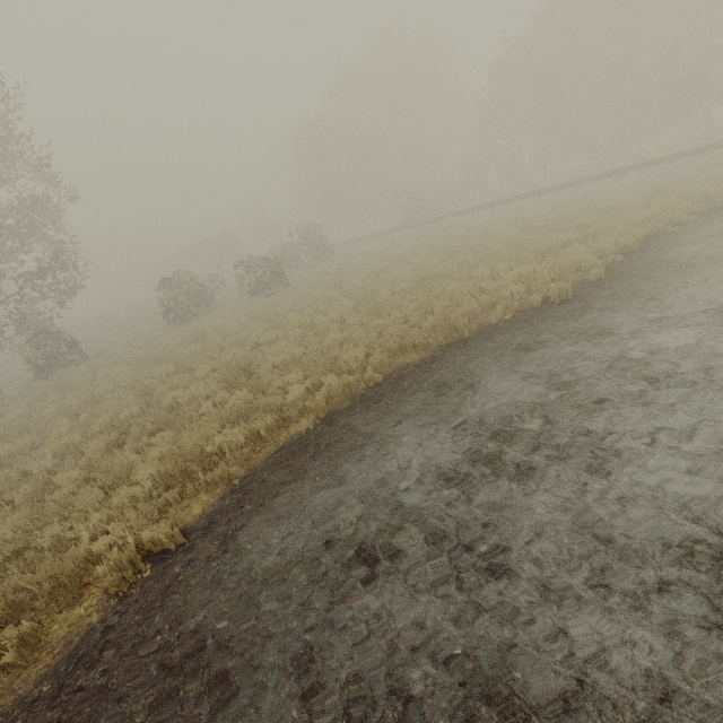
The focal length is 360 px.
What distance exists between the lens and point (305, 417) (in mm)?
7062

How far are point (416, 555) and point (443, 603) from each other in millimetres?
558

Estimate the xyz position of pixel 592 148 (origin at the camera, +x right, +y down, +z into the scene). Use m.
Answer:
(16.77, -15.45, 26.23)

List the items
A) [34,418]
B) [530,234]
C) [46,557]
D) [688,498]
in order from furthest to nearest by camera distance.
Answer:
[530,234]
[34,418]
[46,557]
[688,498]

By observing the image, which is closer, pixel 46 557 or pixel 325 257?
pixel 46 557

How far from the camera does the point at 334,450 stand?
229 inches

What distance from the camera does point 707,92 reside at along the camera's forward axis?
2205 centimetres

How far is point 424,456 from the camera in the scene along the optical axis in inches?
200

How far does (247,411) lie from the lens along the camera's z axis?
747 centimetres

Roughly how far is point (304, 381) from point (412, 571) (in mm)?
4935

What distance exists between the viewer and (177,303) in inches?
806

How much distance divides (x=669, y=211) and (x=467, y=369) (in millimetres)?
10025

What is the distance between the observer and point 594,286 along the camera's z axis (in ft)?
28.1

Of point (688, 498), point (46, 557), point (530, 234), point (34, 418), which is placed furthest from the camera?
point (530, 234)

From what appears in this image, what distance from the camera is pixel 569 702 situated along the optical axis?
245 cm

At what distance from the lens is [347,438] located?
601 centimetres

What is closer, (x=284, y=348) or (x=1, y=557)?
(x=1, y=557)

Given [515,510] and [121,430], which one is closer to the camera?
[515,510]
